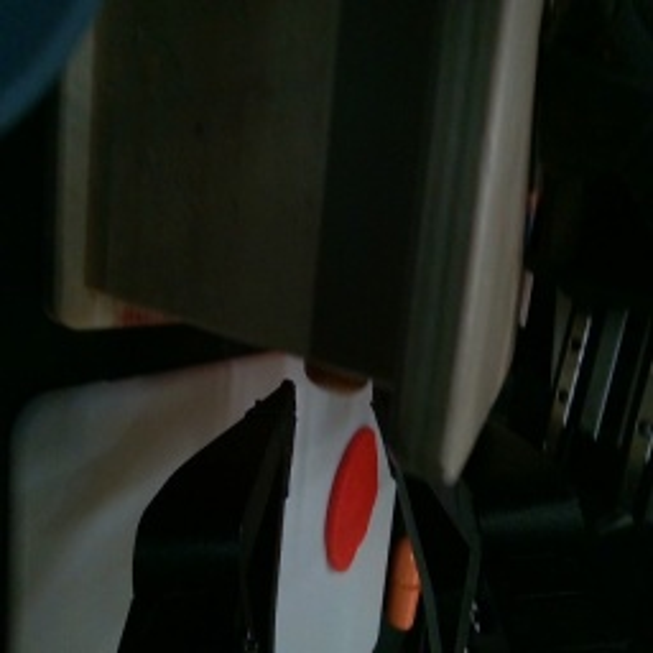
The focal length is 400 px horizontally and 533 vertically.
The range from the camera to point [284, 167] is 7.2 cm.
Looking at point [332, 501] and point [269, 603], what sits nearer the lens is point [269, 603].
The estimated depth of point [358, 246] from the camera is 6.8 cm.
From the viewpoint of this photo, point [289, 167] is 7.1 cm away.
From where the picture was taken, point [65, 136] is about 8.6 cm away.
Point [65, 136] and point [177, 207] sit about 2.9 cm from each other.
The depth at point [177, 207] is 8.2 cm.
